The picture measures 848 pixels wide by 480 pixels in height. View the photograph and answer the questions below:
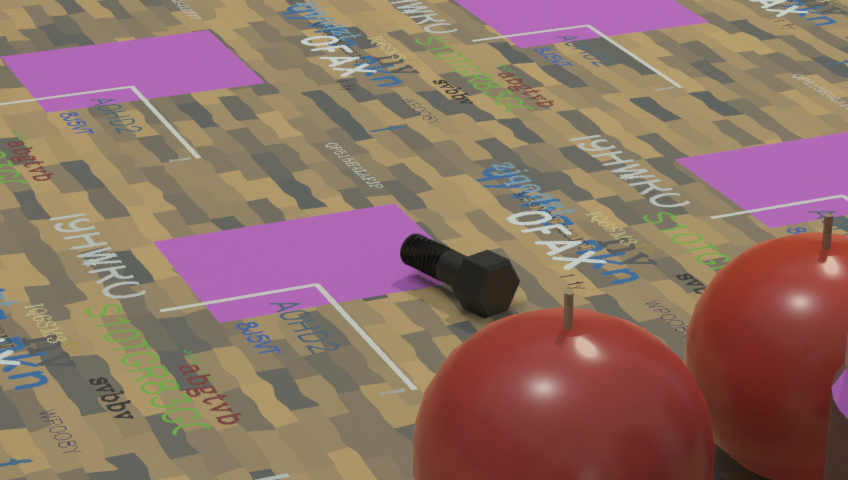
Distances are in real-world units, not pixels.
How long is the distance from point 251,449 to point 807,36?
1.457 feet

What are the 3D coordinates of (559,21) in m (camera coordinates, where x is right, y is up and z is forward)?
(0.061, 0.098, 1.132)

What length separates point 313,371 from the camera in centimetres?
81.1

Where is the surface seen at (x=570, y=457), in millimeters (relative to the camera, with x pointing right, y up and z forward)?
(37, -55, 645)

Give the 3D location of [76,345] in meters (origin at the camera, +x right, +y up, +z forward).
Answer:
(-0.113, -0.034, 0.827)

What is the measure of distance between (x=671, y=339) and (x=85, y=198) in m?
0.24

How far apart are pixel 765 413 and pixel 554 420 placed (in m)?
0.09

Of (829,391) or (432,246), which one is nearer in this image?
(829,391)

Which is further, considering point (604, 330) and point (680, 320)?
point (680, 320)

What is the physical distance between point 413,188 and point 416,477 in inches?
11.24

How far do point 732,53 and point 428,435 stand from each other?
467 millimetres

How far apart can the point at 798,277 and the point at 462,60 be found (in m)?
0.39

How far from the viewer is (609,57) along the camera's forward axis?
108.9 centimetres

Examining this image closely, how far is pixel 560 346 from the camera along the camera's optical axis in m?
0.66

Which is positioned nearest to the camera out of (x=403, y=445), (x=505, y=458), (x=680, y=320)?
(x=505, y=458)

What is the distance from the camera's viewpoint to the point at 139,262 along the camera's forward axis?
0.89 metres

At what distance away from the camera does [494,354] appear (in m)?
0.66

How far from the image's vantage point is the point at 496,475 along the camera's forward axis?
2.130 ft

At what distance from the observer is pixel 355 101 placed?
1036 millimetres

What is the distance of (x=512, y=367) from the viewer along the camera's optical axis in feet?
2.16

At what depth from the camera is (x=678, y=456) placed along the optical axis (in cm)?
65.6

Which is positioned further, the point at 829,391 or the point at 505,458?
the point at 829,391

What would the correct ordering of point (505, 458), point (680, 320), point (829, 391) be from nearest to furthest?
point (505, 458) < point (829, 391) < point (680, 320)
